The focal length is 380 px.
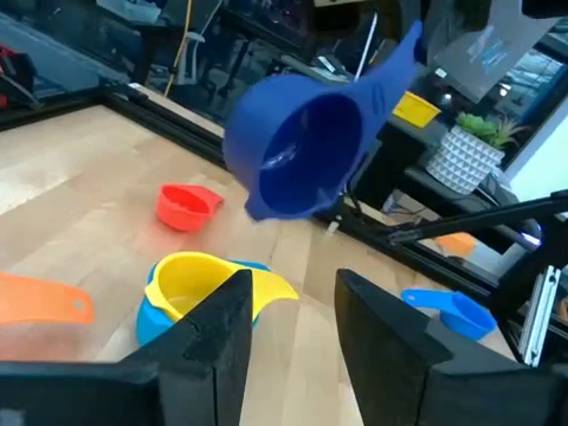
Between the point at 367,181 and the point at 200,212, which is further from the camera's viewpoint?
the point at 367,181

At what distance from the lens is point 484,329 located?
1.662 feet

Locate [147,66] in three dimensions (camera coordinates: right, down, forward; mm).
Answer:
(-756, -806, 2061)

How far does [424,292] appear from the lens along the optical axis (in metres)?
0.516

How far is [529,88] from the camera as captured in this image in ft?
10.629

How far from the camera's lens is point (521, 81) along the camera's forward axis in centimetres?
328.2

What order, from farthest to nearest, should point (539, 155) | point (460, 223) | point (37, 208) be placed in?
1. point (539, 155)
2. point (460, 223)
3. point (37, 208)

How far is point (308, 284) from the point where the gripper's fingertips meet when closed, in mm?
350

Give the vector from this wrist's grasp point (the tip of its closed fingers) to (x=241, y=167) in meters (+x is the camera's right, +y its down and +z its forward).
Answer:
(-0.026, -0.046, 0.104)

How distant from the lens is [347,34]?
1.026 feet

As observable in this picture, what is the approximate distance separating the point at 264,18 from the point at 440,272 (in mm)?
3079

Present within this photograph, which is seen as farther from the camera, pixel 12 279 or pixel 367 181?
pixel 367 181

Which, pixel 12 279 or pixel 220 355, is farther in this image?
pixel 12 279

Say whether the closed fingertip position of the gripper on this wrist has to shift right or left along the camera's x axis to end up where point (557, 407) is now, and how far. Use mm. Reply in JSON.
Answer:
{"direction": "right", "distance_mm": 24}

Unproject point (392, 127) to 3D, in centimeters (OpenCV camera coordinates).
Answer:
(25.8, -20.6, 94.0)

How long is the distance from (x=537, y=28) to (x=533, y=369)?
1343 mm

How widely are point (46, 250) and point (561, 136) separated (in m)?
3.543

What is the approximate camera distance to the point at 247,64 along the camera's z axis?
328.8cm

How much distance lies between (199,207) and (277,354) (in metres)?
0.183

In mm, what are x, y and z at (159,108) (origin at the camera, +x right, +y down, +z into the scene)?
(-214, -178, 639)

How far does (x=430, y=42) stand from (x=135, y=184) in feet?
1.122

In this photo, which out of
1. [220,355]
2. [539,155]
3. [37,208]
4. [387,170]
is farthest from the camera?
[539,155]

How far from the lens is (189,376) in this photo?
0.150ft

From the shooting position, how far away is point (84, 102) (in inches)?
21.32

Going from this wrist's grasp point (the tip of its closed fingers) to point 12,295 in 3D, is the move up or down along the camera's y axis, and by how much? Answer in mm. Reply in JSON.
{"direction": "down", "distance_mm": 30}

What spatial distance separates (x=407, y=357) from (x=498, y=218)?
0.593 metres

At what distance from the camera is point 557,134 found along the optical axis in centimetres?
299.1
